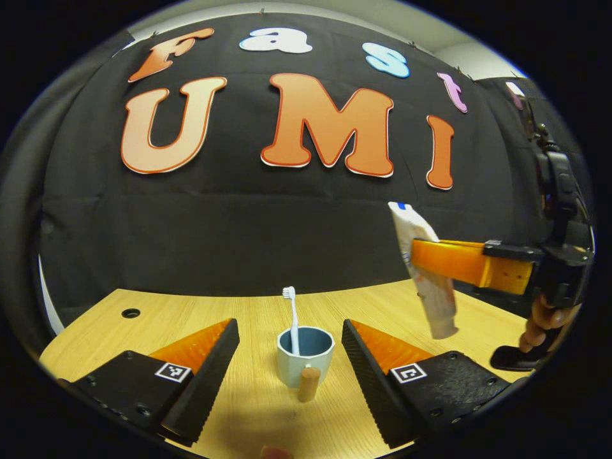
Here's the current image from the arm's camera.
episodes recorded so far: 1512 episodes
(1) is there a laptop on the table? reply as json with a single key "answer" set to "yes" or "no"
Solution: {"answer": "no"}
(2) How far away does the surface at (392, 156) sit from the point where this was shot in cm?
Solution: 56.4 centimetres or so.
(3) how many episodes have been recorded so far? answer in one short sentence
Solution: 1512 episodes have been recorded so far.
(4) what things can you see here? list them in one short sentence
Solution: there's a light blue cup with a wooden handle, a white toothbrush, a white tube, grippers with orange fingers, a wooden table, and colourful letters on a black backdrop.
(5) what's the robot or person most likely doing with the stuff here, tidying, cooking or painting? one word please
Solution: tidying
